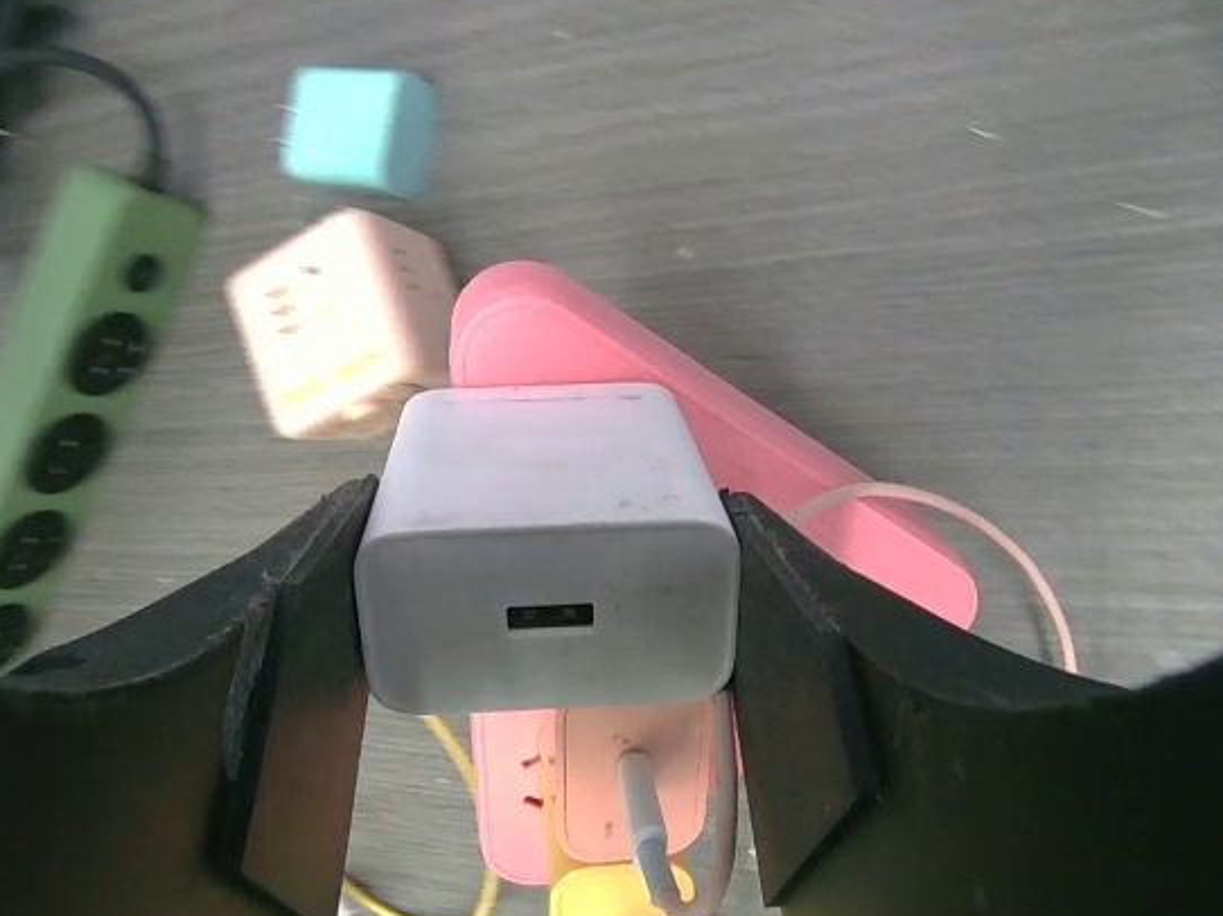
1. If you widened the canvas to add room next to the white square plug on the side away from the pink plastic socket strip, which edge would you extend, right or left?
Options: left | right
left
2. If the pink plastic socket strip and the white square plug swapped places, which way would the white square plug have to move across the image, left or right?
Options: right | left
right
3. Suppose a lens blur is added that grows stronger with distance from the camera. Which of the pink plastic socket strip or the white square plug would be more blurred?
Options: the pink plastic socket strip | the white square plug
the pink plastic socket strip
